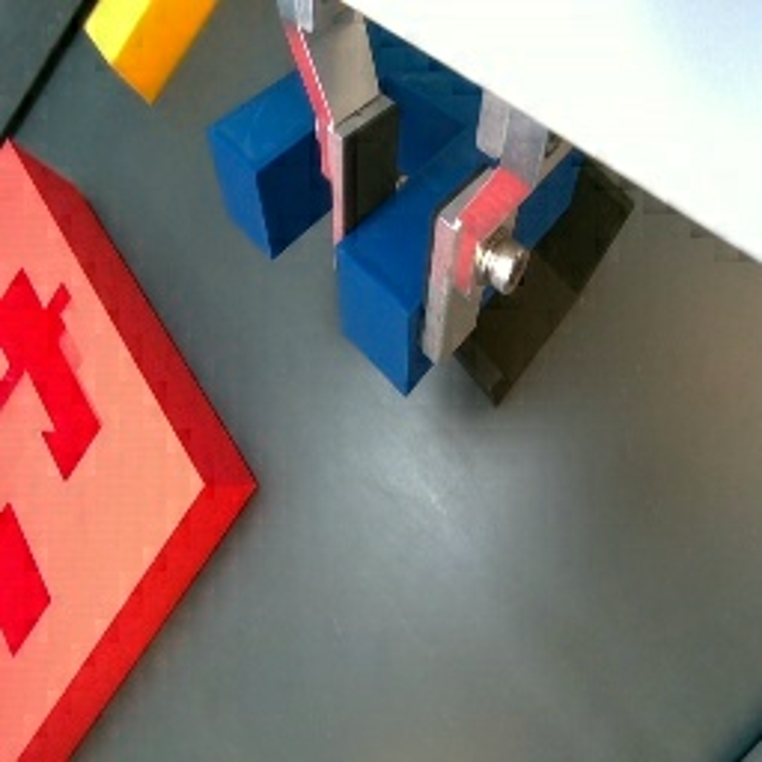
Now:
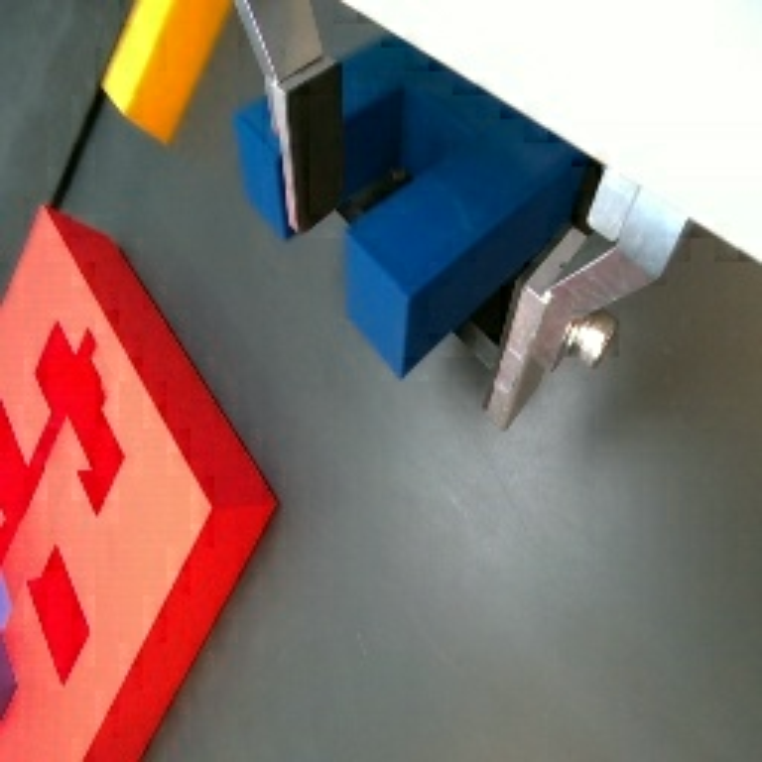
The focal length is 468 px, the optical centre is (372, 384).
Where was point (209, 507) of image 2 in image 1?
[200, 485]
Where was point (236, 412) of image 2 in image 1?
[215, 390]
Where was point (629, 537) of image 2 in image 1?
[586, 545]
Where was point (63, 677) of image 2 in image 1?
[14, 647]
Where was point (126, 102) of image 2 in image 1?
[113, 52]
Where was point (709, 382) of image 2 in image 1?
[660, 421]
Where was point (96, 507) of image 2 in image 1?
[64, 472]
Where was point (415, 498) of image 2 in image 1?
[396, 494]
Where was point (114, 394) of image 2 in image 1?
[90, 357]
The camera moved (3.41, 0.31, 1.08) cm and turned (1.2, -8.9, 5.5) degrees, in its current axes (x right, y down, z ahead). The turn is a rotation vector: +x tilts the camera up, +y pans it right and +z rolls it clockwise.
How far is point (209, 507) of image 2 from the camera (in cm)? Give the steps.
Match in image 1: (200, 485)
Lens distortion: small, but non-square pixels can throw off triangulation
Depth by eye ≈ 22.1 cm
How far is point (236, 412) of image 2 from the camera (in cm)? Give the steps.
Match in image 1: (215, 390)
Lens distortion: small
Corrected for the turn = (215, 390) rotated by (-1.2, 8.9, -5.5) degrees = (294, 410)
Shift in x = 294 − 236 = 58 px
Pixels from centre = 294 − 372 = -78 px
Depth = (focal length × move right − pixels from centre × move ahead) / shift = (468 × 3.41 − (-78) × 1.08) / 58 = (1595.88 − (-84.24)) / 58 = 1680.12 / 58 = 29.0 cm
